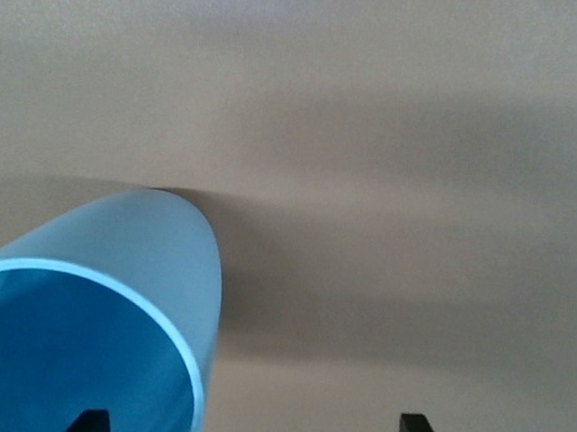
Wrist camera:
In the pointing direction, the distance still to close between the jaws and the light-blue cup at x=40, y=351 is 1.5 cm.
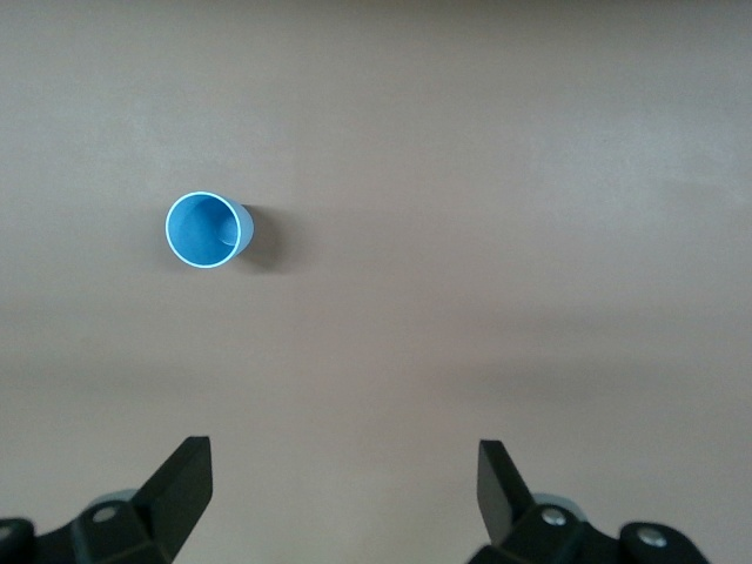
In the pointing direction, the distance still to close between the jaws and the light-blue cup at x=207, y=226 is 39.5 cm.
